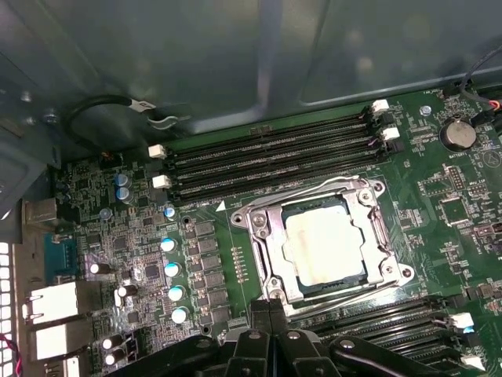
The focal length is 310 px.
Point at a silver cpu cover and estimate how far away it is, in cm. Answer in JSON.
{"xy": [316, 245], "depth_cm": 18.6}
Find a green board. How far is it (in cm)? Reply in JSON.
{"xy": [443, 192], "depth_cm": 20.4}
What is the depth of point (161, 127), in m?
0.195
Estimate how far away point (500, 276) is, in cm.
19.1
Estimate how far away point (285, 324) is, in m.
0.126
